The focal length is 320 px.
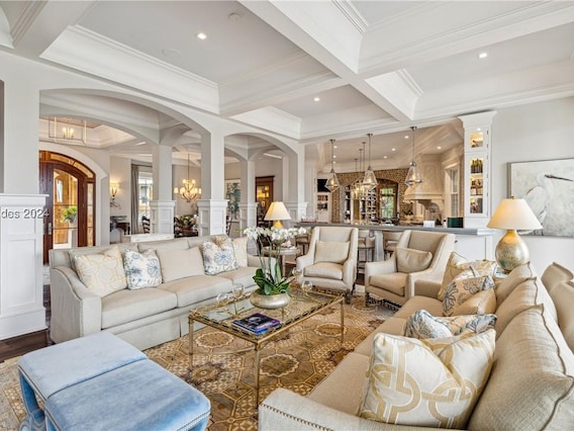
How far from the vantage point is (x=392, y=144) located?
8.83 metres

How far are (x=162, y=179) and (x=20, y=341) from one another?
3.83m

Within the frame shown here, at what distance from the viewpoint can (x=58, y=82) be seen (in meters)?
3.62

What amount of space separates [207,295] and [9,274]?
6.46 ft

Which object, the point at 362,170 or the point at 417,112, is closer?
the point at 417,112

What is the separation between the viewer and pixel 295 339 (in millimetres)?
3122

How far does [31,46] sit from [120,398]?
11.1 feet

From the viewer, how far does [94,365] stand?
5.53ft

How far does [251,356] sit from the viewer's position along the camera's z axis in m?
2.78

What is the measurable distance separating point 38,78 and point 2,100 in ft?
1.38

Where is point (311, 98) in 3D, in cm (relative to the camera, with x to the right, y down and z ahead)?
(42, -197, 543)

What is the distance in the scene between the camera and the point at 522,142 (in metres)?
4.59

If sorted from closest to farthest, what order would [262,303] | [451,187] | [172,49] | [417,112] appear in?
[262,303], [172,49], [417,112], [451,187]

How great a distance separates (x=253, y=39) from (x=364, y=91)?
154cm

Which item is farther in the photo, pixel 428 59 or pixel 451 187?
pixel 451 187

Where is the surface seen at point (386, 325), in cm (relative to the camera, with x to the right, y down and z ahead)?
(71, 79, 228)

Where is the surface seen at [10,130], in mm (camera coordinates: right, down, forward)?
(-2734, -845, 3247)

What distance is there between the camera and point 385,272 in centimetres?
403

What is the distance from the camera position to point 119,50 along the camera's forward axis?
3804 mm

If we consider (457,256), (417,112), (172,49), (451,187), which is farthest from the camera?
(451,187)

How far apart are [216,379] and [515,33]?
12.6 feet

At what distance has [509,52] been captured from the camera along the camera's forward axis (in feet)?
12.5

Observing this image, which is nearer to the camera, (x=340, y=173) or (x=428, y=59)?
(x=428, y=59)
